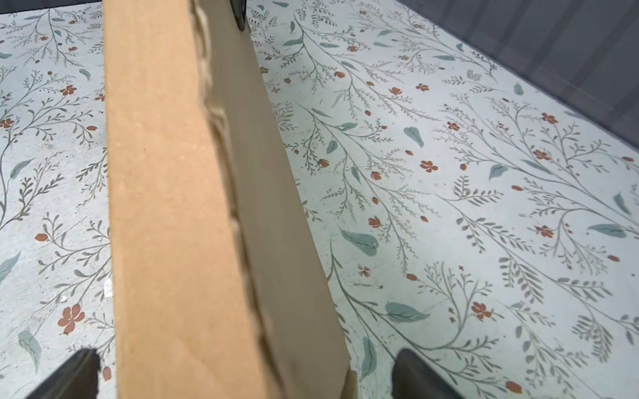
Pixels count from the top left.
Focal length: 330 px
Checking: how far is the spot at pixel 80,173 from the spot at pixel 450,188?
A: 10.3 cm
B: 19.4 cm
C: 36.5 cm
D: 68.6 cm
C
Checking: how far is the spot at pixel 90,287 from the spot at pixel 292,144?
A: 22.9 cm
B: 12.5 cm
A
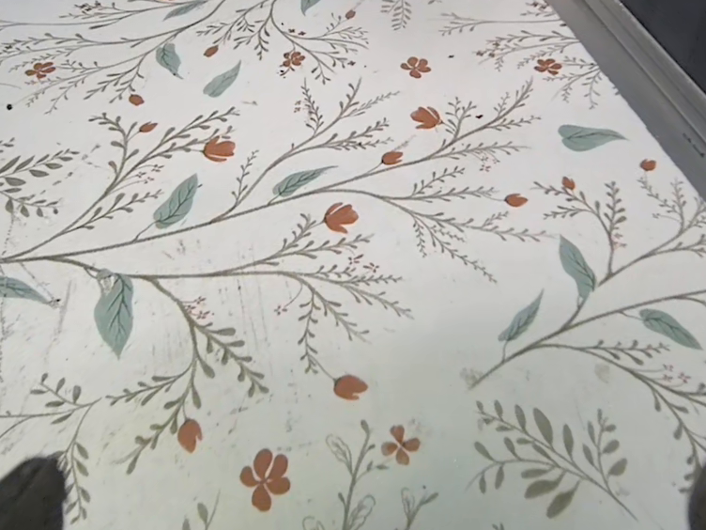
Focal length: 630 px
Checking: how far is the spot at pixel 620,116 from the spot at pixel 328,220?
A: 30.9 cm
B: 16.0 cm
B
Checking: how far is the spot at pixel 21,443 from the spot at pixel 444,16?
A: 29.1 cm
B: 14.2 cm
A
